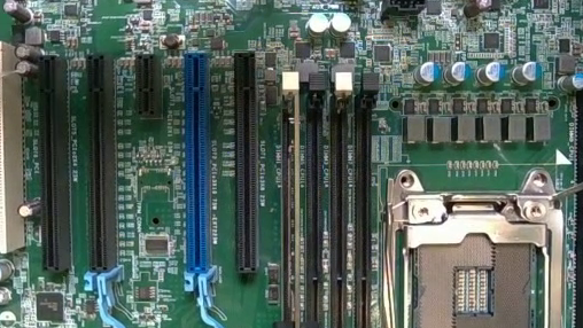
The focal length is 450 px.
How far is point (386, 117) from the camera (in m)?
0.192
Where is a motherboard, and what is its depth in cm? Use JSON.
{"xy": [209, 151], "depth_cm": 19.4}
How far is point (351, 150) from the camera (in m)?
0.191
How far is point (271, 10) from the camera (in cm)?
19.2
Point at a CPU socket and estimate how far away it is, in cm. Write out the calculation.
Pixel: (474, 315)
Endpoints: (383, 290), (564, 289)
Size in the image = √((564 − 383)² + (290 − 289)²) = 181 px
Physical size ≈ 7.8 cm
Depth = focal length × physical size / size in the image = 450 × 7.8 / 181 = 19.4 cm
